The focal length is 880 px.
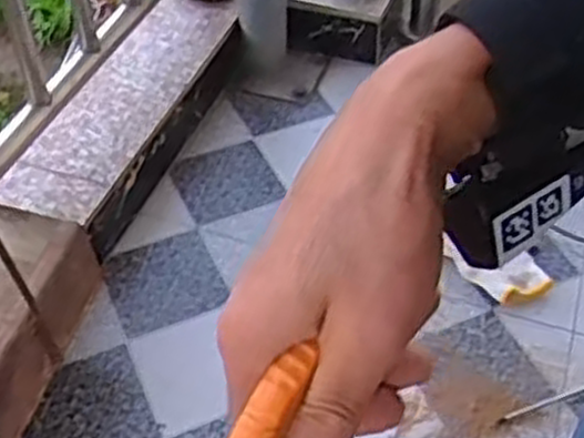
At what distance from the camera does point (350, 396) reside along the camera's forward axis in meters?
0.280

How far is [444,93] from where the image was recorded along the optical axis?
0.275 meters

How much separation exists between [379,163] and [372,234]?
0.022 m

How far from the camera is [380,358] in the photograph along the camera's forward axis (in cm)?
27.3

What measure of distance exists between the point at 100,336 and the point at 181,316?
0.320 ft

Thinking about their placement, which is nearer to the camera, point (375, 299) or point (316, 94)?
point (375, 299)

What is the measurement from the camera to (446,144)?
28.5cm

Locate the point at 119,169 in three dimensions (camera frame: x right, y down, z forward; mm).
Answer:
(-220, -64, 1122)

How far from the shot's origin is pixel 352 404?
28.1 cm

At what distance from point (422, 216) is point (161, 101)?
0.982 meters

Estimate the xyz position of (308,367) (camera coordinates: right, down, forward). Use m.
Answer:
(0.005, 0.048, 0.286)

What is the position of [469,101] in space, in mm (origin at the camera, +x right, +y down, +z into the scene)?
(57, -38, 279)

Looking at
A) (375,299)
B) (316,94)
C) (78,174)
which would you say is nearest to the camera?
(375,299)

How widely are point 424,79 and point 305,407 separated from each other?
0.111 metres

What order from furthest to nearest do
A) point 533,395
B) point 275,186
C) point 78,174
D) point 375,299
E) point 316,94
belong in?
point 316,94 > point 275,186 > point 78,174 > point 533,395 > point 375,299

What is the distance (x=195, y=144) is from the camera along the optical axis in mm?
1283

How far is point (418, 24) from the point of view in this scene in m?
1.482

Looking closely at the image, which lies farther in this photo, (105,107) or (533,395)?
(105,107)

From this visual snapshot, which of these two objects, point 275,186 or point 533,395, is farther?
point 275,186

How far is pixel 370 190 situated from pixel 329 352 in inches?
2.06

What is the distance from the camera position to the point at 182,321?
3.488 ft

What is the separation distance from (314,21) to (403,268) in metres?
1.179

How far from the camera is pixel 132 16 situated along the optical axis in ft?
3.865
